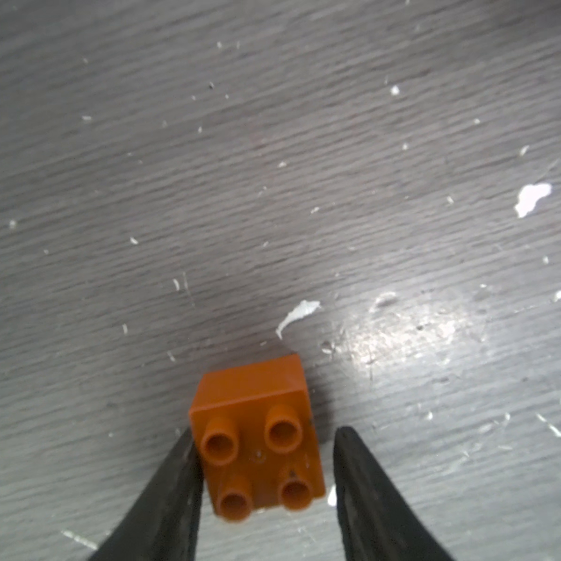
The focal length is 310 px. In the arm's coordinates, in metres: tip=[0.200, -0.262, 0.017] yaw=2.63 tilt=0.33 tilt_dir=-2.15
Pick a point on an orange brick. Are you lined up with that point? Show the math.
Orange brick: at (251, 383)
Spot straight below the gripper: (263, 447)
Error right in the picture ≈ -0.004 m
Error up in the picture ≈ 0.023 m
Picture right, in the arm's axes = (cos(yaw), sin(yaw)) = (cos(2.63), sin(2.63)) = (-0.872, 0.490)
Picture up, in the arm's axes = (-sin(yaw), cos(yaw)) = (-0.490, -0.872)
Move = error right × picture right + error up × picture up = -0.004 × (-0.872, 0.490) + 0.023 × (-0.490, -0.872) = (-0.008, -0.022) m
New position = tip + move = (0.200, -0.262) + (-0.008, -0.022) = (0.192, -0.284) m
Length of the move = √((-0.008)² + (-0.022)²) = 0.023 m
Lined up (within 0.02 m)? 0.023 ≥ 0.02, so no
